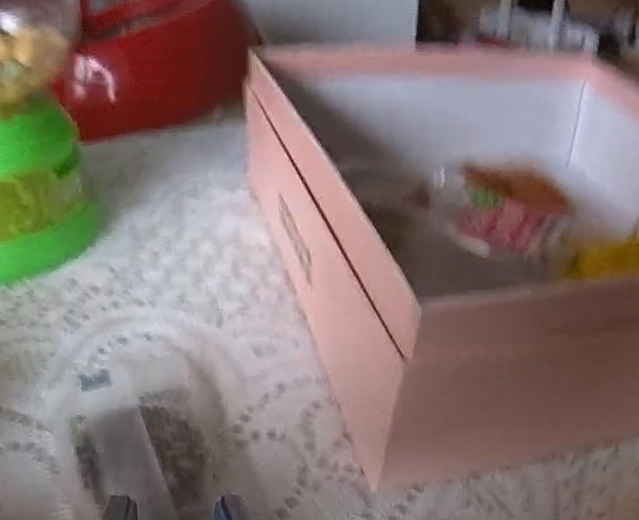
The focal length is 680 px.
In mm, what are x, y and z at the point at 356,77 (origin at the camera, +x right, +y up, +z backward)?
(20, 89, -328)

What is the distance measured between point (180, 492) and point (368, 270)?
0.265ft

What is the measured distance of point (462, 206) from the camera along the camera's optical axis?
10.76 inches

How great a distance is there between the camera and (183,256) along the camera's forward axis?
0.283 meters

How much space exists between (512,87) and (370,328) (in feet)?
0.723

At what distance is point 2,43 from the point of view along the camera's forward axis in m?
0.223

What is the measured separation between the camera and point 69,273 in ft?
0.875

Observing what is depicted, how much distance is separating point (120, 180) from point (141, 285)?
95mm

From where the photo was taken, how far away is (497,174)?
31.9cm

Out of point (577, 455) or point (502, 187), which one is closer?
point (577, 455)

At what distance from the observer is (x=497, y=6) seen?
143.5 centimetres

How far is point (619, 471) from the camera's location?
20.3 cm

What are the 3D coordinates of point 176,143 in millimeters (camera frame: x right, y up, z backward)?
(-78, 66, -374)

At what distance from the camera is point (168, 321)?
246 millimetres

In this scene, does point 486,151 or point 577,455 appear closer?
point 577,455

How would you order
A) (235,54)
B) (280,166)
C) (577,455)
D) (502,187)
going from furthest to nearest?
(235,54), (502,187), (280,166), (577,455)

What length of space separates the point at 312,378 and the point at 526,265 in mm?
92

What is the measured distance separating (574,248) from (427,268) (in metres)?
0.059

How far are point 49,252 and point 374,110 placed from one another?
0.564ft

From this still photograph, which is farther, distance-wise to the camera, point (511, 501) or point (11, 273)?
point (11, 273)

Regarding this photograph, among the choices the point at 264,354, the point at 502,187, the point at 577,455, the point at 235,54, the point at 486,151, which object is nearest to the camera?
the point at 577,455

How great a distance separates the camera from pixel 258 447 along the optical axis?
20.1 centimetres

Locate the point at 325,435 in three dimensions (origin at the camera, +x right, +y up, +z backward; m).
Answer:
(0.003, -0.054, -0.207)
